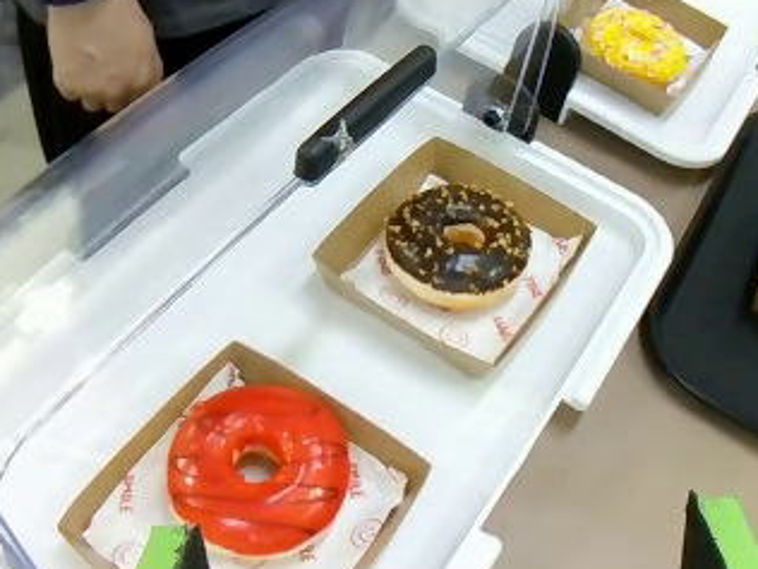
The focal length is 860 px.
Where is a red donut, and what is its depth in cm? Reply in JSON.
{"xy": [250, 519], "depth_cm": 40.5}
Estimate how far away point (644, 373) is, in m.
0.54
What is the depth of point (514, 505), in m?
0.47
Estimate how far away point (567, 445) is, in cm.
49.7
